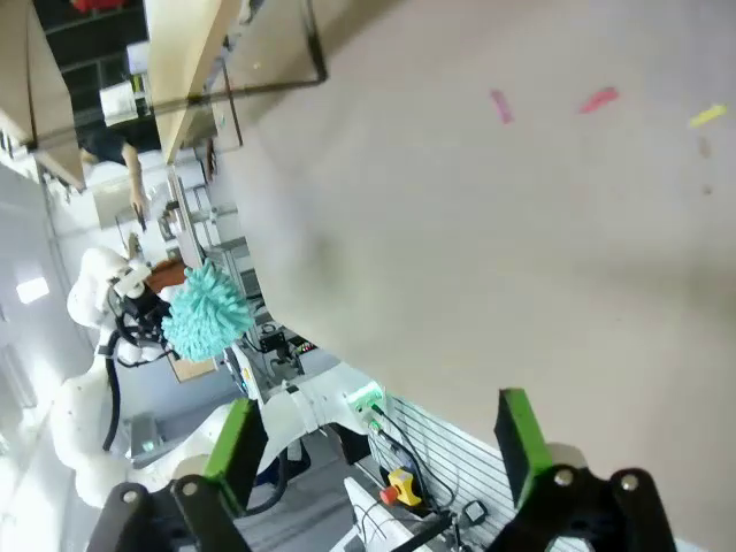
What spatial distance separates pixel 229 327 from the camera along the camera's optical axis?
0.55 m

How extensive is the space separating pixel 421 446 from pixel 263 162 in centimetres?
66.7

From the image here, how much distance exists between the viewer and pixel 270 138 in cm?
64.3

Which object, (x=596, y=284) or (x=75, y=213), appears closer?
(x=596, y=284)

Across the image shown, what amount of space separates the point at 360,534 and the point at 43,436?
9.544ft

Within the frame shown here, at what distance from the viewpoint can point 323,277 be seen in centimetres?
64.0

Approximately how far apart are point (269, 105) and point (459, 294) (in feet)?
1.45

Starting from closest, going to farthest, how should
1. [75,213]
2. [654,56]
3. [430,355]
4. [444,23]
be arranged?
[654,56] → [444,23] → [430,355] → [75,213]

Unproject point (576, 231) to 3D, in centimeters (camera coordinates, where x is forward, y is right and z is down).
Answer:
(24.5, 13.5, -3.4)

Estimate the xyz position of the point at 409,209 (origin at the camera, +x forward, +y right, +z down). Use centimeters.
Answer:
(39.4, 3.9, -7.1)

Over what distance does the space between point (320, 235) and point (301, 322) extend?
27.4 centimetres

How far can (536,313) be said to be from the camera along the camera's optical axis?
299 mm

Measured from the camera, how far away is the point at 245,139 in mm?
759

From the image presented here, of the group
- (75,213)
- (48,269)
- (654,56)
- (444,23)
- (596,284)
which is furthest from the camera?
(75,213)

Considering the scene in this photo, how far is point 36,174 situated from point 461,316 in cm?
668.6

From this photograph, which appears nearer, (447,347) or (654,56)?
(654,56)

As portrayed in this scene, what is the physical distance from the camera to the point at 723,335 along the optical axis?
170 mm

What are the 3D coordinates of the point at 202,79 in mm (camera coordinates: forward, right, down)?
(324, -150, -185)

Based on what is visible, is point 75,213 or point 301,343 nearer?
point 301,343

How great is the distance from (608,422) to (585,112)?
0.22 metres

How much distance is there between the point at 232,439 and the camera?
110 millimetres

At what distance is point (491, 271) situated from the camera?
1.074 feet

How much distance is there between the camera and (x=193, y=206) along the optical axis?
5.41 meters
